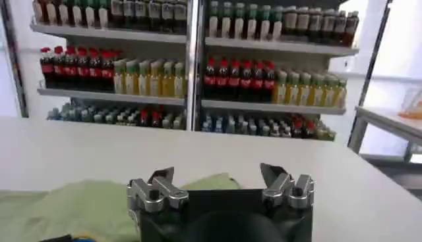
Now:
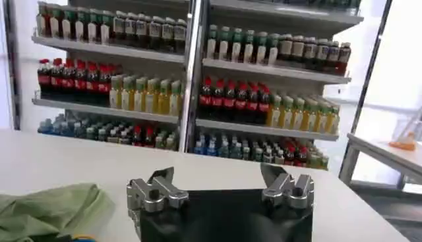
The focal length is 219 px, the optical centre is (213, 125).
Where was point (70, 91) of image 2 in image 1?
[74, 79]
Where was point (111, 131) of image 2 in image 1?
[118, 117]
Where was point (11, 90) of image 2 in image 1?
[15, 80]
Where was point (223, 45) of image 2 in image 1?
[225, 22]
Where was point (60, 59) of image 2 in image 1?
[61, 47]
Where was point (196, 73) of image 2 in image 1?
[199, 54]
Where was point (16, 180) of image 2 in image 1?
[39, 163]
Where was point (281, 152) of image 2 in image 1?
[288, 128]
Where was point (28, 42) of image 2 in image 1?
[26, 31]
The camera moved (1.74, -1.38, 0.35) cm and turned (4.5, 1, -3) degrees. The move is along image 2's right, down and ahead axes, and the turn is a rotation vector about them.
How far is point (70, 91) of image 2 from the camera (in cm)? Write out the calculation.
Same point in image 1: (74, 79)
Lens distortion: small
With the camera's turn undone = (74, 79) rotated by (-4.5, -1, 3) degrees = (73, 89)
Parallax in x = 73 - 70 = 3 px, too small to triangulate
Depth by eye: about 132.2 cm
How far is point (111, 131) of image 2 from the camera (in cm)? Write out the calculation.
Same point in image 1: (118, 117)
Lens distortion: small
With the camera's turn undone = (118, 117) rotated by (-4.5, -1, 3) degrees = (114, 129)
Parallax in x = 114 - 111 = 3 px, too small to triangulate
Depth by eye: about 136.8 cm
